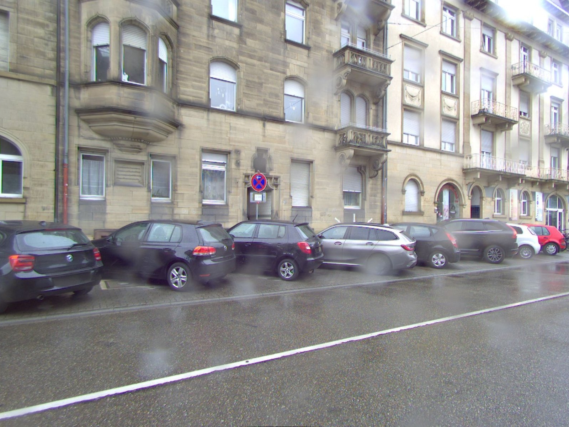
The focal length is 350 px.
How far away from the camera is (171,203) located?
13.3 meters

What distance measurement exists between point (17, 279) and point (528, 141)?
3295 centimetres

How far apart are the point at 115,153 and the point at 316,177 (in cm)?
876

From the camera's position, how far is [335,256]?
428 inches

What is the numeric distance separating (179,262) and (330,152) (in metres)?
11.4

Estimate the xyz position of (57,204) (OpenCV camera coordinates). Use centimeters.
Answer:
(-739, -28, 1133)

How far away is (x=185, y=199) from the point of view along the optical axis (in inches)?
534

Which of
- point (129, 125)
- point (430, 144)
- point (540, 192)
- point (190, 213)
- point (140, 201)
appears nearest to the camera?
point (129, 125)

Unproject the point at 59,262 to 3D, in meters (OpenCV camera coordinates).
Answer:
(-3.87, 0.80, 5.99)

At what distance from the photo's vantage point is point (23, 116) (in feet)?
35.9

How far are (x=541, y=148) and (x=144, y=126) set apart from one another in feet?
101

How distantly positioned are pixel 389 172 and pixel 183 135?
11394mm

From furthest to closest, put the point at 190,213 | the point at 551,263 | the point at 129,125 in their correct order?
the point at 551,263 > the point at 190,213 > the point at 129,125

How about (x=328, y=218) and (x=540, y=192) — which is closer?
(x=328, y=218)

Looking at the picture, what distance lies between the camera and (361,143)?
1693 cm

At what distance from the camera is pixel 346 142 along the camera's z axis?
16.6 meters

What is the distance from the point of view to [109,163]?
12.2 m

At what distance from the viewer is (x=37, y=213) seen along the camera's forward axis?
11.1 metres

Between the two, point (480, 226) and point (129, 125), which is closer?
point (129, 125)

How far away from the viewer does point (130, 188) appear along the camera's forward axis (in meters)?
12.5

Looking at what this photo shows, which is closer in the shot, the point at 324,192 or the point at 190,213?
the point at 190,213

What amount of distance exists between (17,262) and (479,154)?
2427 centimetres

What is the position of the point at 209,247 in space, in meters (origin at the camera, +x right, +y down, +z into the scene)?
(-1.65, 0.73, 7.75)
